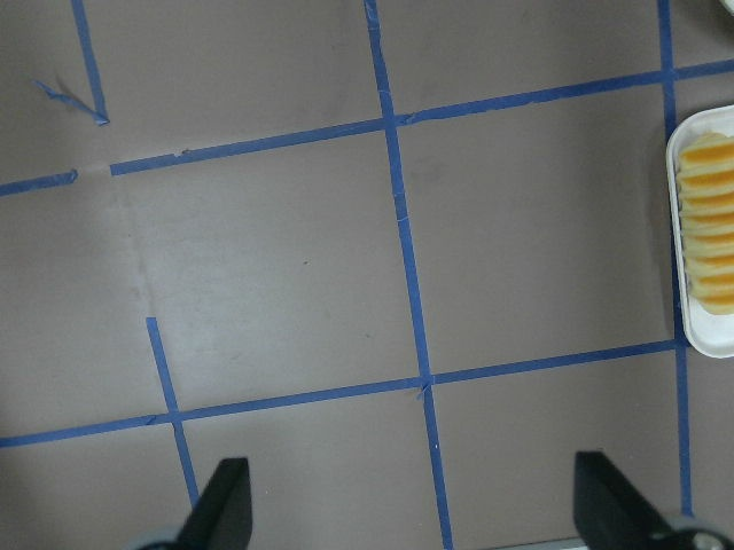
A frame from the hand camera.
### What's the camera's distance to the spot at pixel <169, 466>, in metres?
0.530 metres.

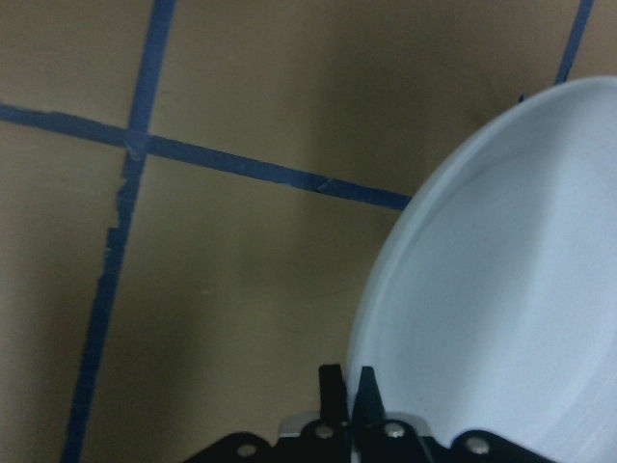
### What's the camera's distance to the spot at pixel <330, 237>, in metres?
0.263 metres.

